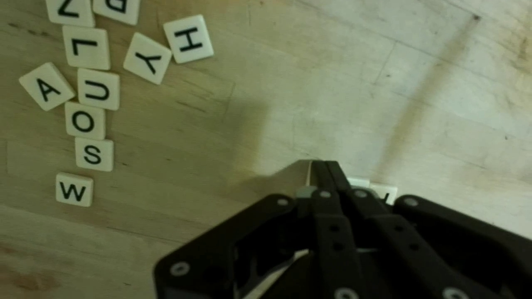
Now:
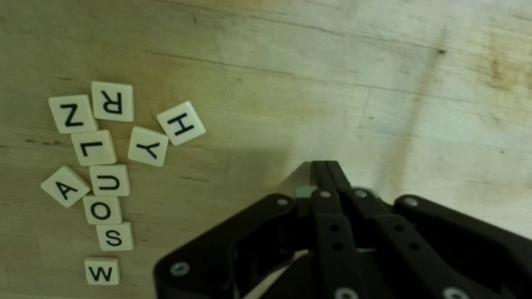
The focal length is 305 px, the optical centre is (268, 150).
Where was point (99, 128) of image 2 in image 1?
[96, 25]
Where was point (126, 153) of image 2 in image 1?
[121, 61]
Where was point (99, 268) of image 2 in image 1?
[72, 185]
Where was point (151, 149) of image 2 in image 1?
[151, 62]
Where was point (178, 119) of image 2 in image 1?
[187, 33]
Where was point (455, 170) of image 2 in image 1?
[457, 149]
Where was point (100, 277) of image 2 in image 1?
[71, 195]
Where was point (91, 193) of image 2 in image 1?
[75, 100]
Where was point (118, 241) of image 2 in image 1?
[97, 160]
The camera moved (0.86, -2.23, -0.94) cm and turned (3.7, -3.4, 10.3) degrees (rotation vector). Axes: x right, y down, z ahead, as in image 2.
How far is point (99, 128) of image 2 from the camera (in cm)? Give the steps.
Same point in image 1: (96, 25)
Lens distortion: small
Without the rotation = (96, 25) rotated by (-3.7, 3.4, -10.3) degrees = (106, 80)
Parallax in y = 80 − 128 = -48 px
Pixels from centre = 80 − 150 = -70 px
Depth = (focal length × move down − pixels from centre × move ahead) ÷ parallax = (305 × (-2.23) − (-70) × (-0.94)) ÷ (-48) = (-680.15 − 65.8) ÷ (-48) = -745.95 ÷ (-48) = 15.5 cm
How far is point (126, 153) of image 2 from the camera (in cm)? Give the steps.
Same point in image 1: (121, 61)
Lens distortion: small
Without the rotation = (121, 61) rotated by (-3.7, 3.4, -10.3) degrees = (133, 109)
Parallax in y = 109 − 153 = -44 px
Pixels from centre = 109 − 150 = -41 px
Depth = (focal length × move down − pixels from centre × move ahead) ÷ parallax = (305 × (-2.23) − (-41) × (-0.94)) ÷ (-44) = (-680.15 − 38.54) ÷ (-44) = -718.69 ÷ (-44) = 16.3 cm
